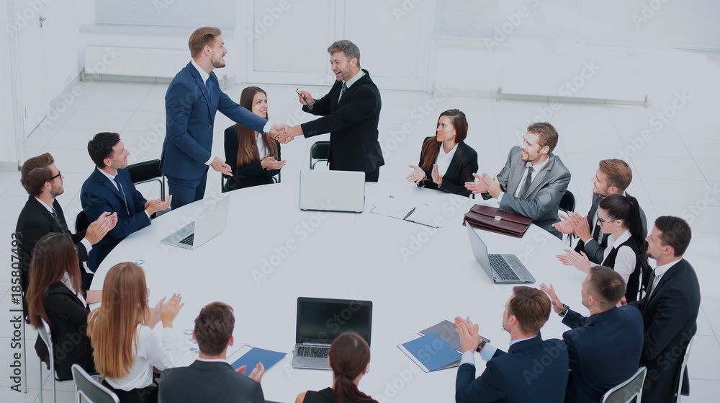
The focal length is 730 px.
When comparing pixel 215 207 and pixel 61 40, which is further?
pixel 61 40

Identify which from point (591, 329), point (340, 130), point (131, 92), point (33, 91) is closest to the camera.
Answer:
point (591, 329)

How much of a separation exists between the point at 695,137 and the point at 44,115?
7.52 meters

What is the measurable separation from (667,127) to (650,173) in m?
1.66

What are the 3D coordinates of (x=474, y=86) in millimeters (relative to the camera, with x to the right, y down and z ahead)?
(1533, -1537, 9742)

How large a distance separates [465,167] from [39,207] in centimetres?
283

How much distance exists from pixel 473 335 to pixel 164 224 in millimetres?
2179

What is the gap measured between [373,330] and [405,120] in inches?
219

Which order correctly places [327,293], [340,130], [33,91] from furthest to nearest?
[33,91] → [340,130] → [327,293]

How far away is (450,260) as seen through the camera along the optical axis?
4.26 metres

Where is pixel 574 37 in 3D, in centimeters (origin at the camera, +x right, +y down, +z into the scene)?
(281, -214, 955)

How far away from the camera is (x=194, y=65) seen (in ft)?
16.4

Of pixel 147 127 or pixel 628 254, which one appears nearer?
pixel 628 254

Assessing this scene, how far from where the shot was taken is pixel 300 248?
4355 millimetres

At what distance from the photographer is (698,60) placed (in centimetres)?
952

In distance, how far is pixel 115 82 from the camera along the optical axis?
31.4ft

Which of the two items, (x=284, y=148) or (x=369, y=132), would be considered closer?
(x=369, y=132)

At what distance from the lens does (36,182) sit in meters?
4.02

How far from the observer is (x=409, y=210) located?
4.89 m

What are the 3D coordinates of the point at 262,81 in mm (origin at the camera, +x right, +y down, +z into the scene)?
(-1331, -1641, 9961)

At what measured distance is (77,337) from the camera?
343 cm

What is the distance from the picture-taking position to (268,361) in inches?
128

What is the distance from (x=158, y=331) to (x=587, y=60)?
7624mm
